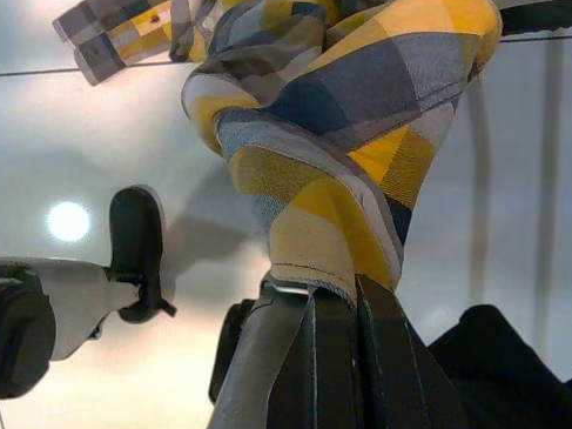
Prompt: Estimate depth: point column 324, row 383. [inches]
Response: It's about 2.8 inches away.

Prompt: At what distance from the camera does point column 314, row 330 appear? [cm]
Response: The camera is 8.2 centimetres from point column 314, row 330.

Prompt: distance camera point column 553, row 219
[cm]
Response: About 63.3 centimetres.

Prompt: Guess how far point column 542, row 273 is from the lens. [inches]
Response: That's 25.6 inches.

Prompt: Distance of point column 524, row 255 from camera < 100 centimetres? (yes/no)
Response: Yes.

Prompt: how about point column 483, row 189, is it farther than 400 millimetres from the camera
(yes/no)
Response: Yes.

